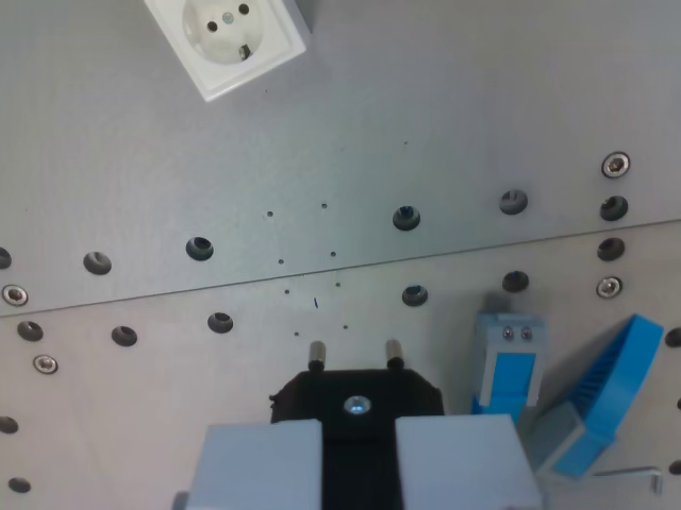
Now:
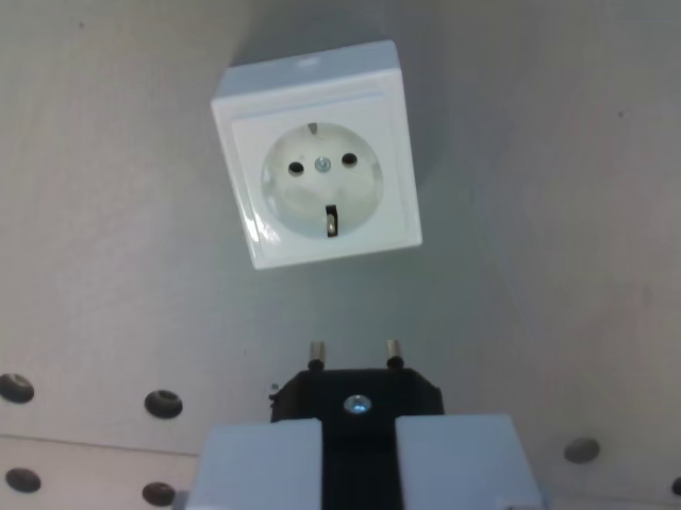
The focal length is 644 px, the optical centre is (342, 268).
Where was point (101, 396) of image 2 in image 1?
[156, 254]
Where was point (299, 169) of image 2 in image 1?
[214, 26]
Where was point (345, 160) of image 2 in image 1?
[241, 10]
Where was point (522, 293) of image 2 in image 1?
[418, 86]
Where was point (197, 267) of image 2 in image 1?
[186, 134]
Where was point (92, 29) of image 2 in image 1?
out of view
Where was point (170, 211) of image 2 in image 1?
[155, 98]
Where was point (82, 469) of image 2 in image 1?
[161, 316]
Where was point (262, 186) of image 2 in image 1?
[186, 36]
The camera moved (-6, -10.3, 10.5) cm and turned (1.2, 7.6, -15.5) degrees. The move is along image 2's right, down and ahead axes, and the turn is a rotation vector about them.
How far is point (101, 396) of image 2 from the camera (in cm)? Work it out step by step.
In image 1: (156, 254)
Lens distortion: small
With the camera's turn undone = (156, 254) rotated by (-1.2, -7.6, 15.5) degrees = (70, 204)
Parallax in y = 204 - 396 = -192 px
Pixels from centre = 204 - 268 = -64 px
Depth = (focal length * move down - pixels from centre * move ahead) / parallax = (644 * (-10.3) - (-64) * 10.5) / (-192) = (-6633.2 - (-672)) / (-192) = -5961.2 / (-192) = 31.0 cm
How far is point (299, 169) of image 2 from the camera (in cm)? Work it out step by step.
In image 1: (214, 26)
Lens distortion: small
With the camera's turn undone = (214, 26) rotated by (-1.2, -7.6, 15.5) degrees = (195, -3)
Parallax in y = -3 - 169 = -172 px
Pixels from centre = -3 - 268 = -271 px
Depth = (focal length * move down - pixels from centre * move ahead) / parallax = (644 * (-10.3) - (-271) * 10.5) / (-172) = (-6633.2 - (-2845.5)) / (-172) = -3787.7 / (-172) = 22.0 cm
